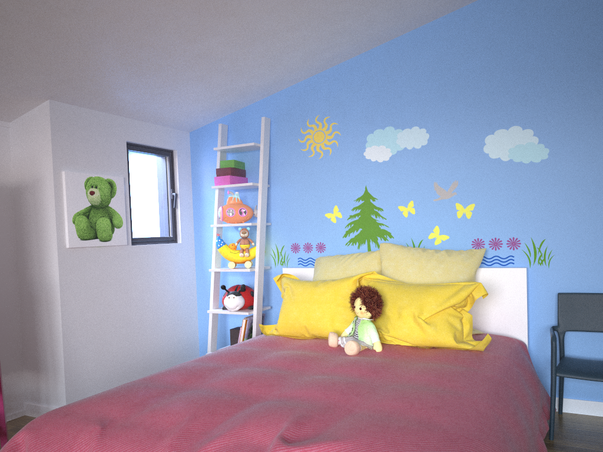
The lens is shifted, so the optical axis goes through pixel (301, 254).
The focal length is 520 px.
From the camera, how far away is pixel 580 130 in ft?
9.14

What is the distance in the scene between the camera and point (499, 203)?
2.99 meters

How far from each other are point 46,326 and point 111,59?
5.09 feet

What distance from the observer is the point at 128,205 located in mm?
3440

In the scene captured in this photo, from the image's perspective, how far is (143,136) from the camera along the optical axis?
141 inches

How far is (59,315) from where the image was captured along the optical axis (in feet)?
9.78

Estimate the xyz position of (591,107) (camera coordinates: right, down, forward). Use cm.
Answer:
(153, -78, 276)

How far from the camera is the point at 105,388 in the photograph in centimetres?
325

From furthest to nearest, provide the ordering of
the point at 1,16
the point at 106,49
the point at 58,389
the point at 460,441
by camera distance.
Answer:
the point at 58,389 > the point at 106,49 > the point at 1,16 > the point at 460,441

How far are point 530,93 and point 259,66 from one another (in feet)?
5.14

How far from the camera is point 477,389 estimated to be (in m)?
1.95

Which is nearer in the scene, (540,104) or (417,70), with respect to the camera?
(540,104)

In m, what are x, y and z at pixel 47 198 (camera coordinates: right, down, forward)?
(-1.45, -0.32, 2.98)

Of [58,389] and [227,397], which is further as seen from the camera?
[58,389]

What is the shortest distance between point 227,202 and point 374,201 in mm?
1016

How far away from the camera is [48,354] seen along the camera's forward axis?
305cm

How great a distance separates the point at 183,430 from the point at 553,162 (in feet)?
7.83

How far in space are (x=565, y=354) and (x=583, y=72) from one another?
5.01ft

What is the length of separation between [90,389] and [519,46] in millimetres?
3188

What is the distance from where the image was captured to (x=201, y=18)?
8.17ft

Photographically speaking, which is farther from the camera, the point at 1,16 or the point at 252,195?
the point at 252,195

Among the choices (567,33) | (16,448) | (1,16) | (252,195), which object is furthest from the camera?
(252,195)

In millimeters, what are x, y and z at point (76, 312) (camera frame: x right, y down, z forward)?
(-1323, 343, 3071)
